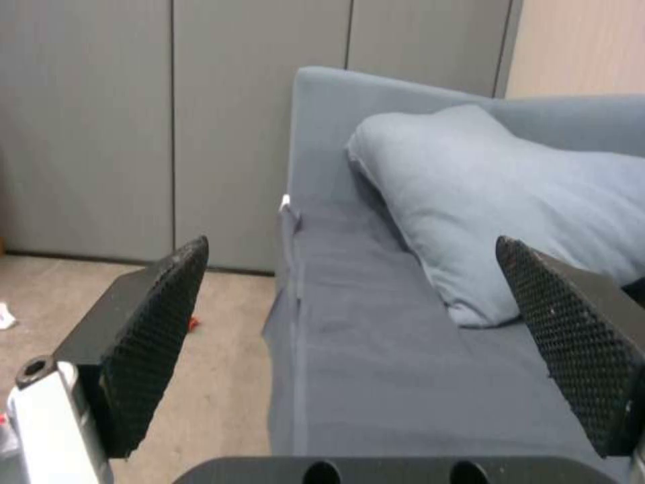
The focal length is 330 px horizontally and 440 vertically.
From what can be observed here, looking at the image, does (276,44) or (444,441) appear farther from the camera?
(276,44)

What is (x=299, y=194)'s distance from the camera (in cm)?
101.6

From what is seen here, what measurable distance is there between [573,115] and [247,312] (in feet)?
3.172

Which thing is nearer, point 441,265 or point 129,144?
point 441,265

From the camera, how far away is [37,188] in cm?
114.7

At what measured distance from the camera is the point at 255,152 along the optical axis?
1153mm

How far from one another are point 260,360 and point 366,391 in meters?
0.657

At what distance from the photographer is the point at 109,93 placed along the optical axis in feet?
3.534

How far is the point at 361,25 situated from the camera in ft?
3.455

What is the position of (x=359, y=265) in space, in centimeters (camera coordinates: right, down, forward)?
(5.6, 2.6, 48.8)

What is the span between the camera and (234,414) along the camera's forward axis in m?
0.699

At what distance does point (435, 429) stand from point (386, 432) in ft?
0.134

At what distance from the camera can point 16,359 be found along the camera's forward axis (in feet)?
2.369

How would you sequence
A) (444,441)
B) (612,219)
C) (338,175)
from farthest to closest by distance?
(338,175)
(612,219)
(444,441)

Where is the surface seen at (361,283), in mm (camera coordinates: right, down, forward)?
(51, 41, 428)

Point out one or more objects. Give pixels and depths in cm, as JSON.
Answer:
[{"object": "sofa", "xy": [349, 349], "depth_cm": 29.8}]

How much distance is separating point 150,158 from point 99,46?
11.60 inches

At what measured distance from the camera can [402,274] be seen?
492 mm
